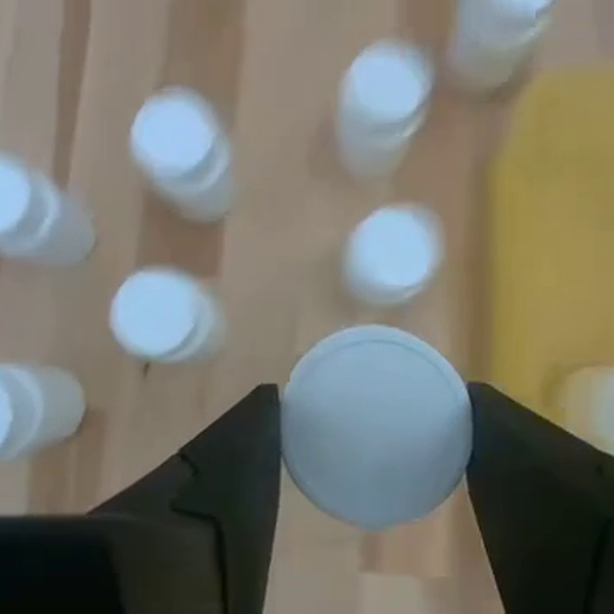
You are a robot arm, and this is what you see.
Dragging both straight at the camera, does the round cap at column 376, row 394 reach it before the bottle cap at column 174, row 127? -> yes
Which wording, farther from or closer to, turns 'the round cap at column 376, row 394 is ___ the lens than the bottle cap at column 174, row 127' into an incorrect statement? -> farther from
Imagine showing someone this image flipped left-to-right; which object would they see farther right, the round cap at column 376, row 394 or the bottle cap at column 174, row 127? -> the bottle cap
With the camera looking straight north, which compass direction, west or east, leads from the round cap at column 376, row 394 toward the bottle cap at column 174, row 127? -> west
